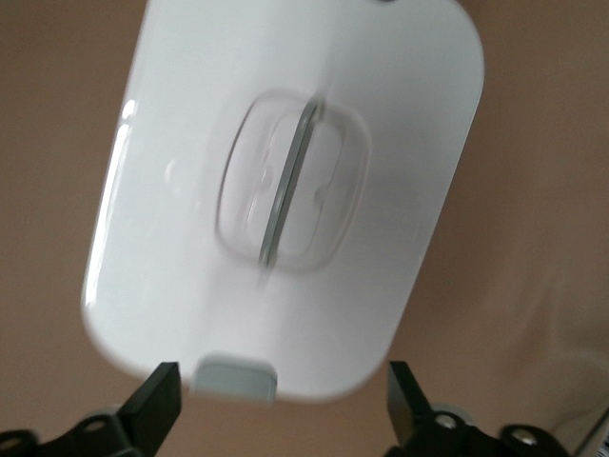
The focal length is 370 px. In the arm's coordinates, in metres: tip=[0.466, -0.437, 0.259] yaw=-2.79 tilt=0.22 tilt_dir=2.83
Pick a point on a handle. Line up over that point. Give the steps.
Handle: pixel (290, 186)
Going straight down, the gripper lands at: (265, 282)
Offset right in the picture ≈ 0.022 m
Offset up in the picture ≈ 0.071 m
Picture right, in the arm's axes = (cos(yaw), sin(yaw)) = (cos(-2.79), sin(-2.79)) = (-0.939, -0.344)
Picture up, in the arm's axes = (-sin(yaw), cos(yaw)) = (0.344, -0.939)
Move = offset right * picture right + offset up * picture up = 0.022 * (-0.939, -0.344) + 0.071 * (0.344, -0.939) = (0.004, -0.074) m
Target = tip + move = (0.466, -0.437) + (0.004, -0.074) = (0.470, -0.511) m
Length of the move = sqrt(0.004^2 + (-0.074)^2) = 0.074 m
Lined up already (within 0.02 m)? 0.074 >= 0.02, so no
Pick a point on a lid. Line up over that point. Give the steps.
Lid: pixel (381, 190)
Going straight down, the gripper lands at: (265, 282)
Offset right in the picture ≈ 0.090 m
Offset up in the picture ≈ 0.064 m
Picture right, in the arm's axes = (cos(yaw), sin(yaw)) = (cos(-2.79), sin(-2.79)) = (-0.939, -0.344)
Picture up, in the arm's axes = (-sin(yaw), cos(yaw)) = (0.344, -0.939)
Move = offset right * picture right + offset up * picture up = 0.090 * (-0.939, -0.344) + 0.064 * (0.344, -0.939) = (-0.062, -0.091) m
Target = tip + move = (0.466, -0.437) + (-0.062, -0.091) = (0.404, -0.528) m
Length of the move = sqrt((-0.062)^2 + (-0.091)^2) = 0.110 m
Lined up already (within 0.02 m)? 0.110 >= 0.02, so no
